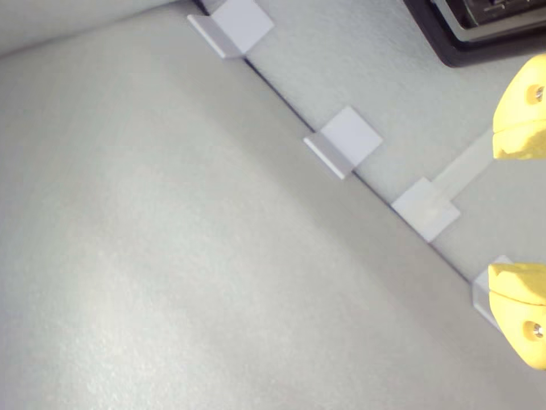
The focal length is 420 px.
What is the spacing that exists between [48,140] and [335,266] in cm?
32.9

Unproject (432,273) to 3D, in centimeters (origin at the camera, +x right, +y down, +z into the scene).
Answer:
(21.0, 9.1, 56.2)

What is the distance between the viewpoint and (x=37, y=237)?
0.366 meters

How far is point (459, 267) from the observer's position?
0.607 meters

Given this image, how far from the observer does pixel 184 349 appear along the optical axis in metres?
0.368

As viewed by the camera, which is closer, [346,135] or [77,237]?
[77,237]

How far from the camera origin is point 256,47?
659 millimetres

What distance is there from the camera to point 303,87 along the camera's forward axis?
0.650 metres

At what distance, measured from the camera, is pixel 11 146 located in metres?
0.401

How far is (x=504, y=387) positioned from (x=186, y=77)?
0.543 meters

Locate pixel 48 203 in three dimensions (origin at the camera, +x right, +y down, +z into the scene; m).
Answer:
(-0.205, -0.001, 0.386)

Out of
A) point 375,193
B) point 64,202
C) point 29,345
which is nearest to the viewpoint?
point 29,345

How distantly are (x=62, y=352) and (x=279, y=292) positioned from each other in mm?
204

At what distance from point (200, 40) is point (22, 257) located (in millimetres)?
398

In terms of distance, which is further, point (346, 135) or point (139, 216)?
point (346, 135)

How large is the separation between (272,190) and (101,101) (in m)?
0.217

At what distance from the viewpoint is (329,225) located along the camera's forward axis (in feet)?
1.702

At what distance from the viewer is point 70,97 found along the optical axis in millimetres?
460

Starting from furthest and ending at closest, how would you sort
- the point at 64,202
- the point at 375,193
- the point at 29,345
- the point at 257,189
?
the point at 375,193, the point at 257,189, the point at 64,202, the point at 29,345

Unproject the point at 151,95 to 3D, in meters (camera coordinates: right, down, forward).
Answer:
(-0.146, -0.131, 0.510)

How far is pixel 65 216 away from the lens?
387mm

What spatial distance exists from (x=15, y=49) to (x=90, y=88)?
0.082 m

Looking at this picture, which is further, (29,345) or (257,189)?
(257,189)
